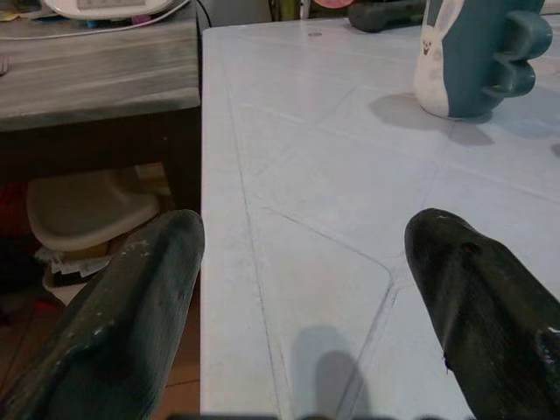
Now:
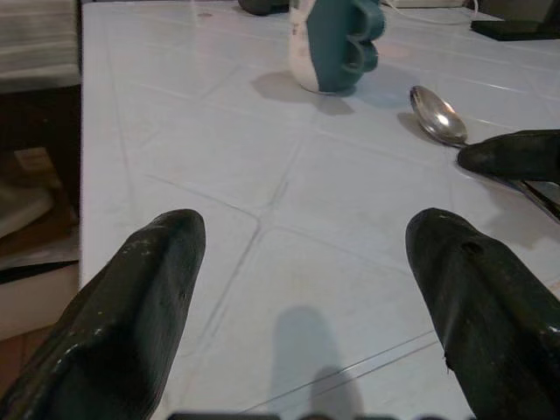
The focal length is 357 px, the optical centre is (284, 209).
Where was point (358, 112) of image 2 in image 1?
[499, 143]
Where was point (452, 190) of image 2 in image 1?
out of view
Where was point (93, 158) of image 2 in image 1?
[212, 186]
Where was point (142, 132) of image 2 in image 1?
[259, 159]
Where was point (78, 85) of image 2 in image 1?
[198, 107]
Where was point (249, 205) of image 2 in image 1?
[378, 252]
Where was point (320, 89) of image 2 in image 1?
[450, 114]
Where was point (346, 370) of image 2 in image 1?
out of view
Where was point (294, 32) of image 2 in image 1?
[425, 52]
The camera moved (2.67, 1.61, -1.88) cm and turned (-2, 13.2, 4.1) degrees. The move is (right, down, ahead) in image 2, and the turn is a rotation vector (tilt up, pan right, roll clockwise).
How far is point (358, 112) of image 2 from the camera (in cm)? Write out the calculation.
In image 1: (499, 143)
Lens distortion: small
Corrected for the turn = (499, 143) rotated by (2, -13.2, -4.1) degrees = (395, 126)
Disparity in x = 395 - 358 = 37 px
Pixels from centre = 395 - 284 = 111 px
Depth = (focal length * move right - pixels from centre * move ahead) / disparity = (357 * 2.67 - 111 * (-1.88)) / 37 = (953.19 - (-208.68)) / 37 = 1161.87 / 37 = 31.4 cm
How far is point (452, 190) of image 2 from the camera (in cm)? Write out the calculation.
In image 1: out of view, so can't triangulate
Estimated depth: about 23.1 cm
